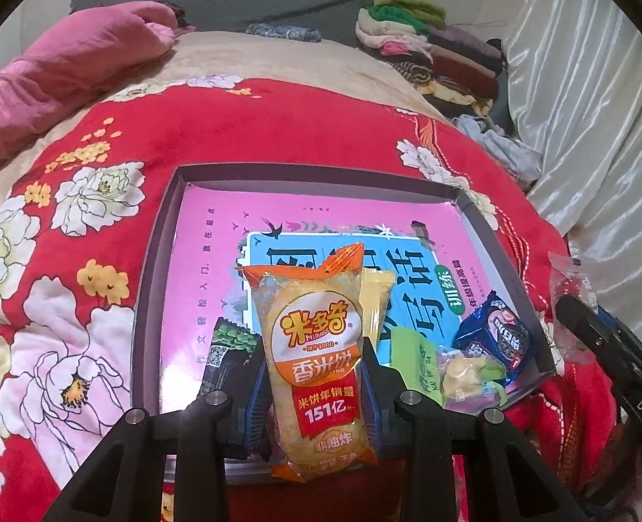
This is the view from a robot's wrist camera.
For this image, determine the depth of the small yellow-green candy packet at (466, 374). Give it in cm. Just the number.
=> 14.7
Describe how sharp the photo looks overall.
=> Mostly clear and in focus
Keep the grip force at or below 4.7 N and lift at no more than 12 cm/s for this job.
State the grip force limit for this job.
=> 4.7 N
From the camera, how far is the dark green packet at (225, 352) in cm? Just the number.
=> 13.1
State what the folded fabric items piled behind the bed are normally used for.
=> Wearing as clothes
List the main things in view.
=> A tray of wrapped snacks on a red flowered blanket, a pink pillow, a stack of folded clothes, a pale shiny curtain and black gripper parts.
